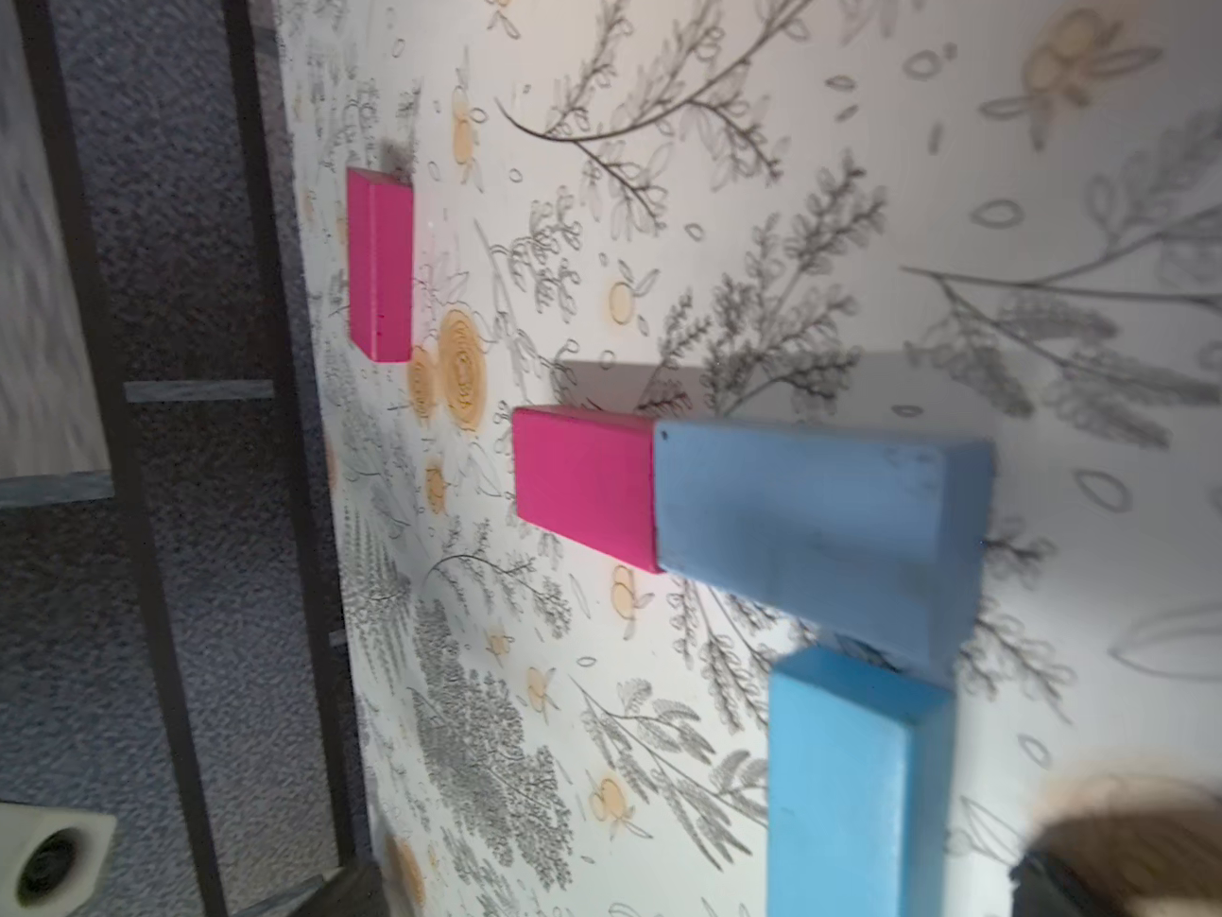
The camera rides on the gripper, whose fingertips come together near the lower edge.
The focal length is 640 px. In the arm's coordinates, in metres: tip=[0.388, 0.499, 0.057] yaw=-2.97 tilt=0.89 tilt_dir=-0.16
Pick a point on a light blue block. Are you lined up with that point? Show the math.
Light blue block: at (858, 724)
Spot straight below the gripper: (815, 816)
Offset right in the picture: about 0.008 m
Offset up in the picture: about 0.019 m
Picture right, in the arm's axes = (cos(yaw), sin(yaw)) = (cos(-2.97), sin(-2.97)) = (-0.985, -0.171)
Picture up, in the arm's axes = (-sin(yaw), cos(yaw)) = (0.171, -0.985)
Move = offset right * picture right + offset up * picture up = 0.008 * (-0.985, -0.171) + 0.019 * (0.171, -0.985) = (-0.005, -0.020) m
Target = tip + move = (0.388, 0.499) + (-0.005, -0.020) = (0.383, 0.479) m
Distance to move = sqrt((-0.005)^2 + (-0.020)^2) = 0.021 m
Lined up (within 0.02 m)? 0.021 >= 0.02, so no
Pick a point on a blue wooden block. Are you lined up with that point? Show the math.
Blue wooden block: at (833, 523)
Spot straight below the gripper: (815, 816)
Offset right in the picture: about 0.002 m
Offset up in the picture: about 0.049 m
Picture right, in the arm's axes = (cos(yaw), sin(yaw)) = (cos(-2.97), sin(-2.97)) = (-0.985, -0.171)
Picture up, in the arm's axes = (-sin(yaw), cos(yaw)) = (0.171, -0.985)
Move = offset right * picture right + offset up * picture up = 0.002 * (-0.985, -0.171) + 0.049 * (0.171, -0.985) = (0.006, -0.049) m
Target = tip + move = (0.388, 0.499) + (0.006, -0.049) = (0.394, 0.450) m
Distance to move = sqrt(0.006^2 + (-0.049)^2) = 0.049 m
Lined up (within 0.02 m)? 0.049 >= 0.02, so no
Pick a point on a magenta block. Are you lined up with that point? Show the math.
Magenta block: at (379, 204)
Spot straight below the gripper: (815, 816)
Offset right in the picture: about -0.196 m
Offset up in the picture: about 0.127 m
Picture right, in the arm's axes = (cos(yaw), sin(yaw)) = (cos(-2.97), sin(-2.97)) = (-0.985, -0.171)
Picture up, in the arm's axes = (-sin(yaw), cos(yaw)) = (0.171, -0.985)
Move = offset right * picture right + offset up * picture up = -0.196 * (-0.985, -0.171) + 0.127 * (0.171, -0.985) = (0.215, -0.092) m
Target = tip + move = (0.388, 0.499) + (0.215, -0.092) = (0.603, 0.407) m
Distance to move = sqrt(0.215^2 + (-0.092)^2) = 0.234 m
Lined up (within 0.02 m)? 0.234 >= 0.02, so no
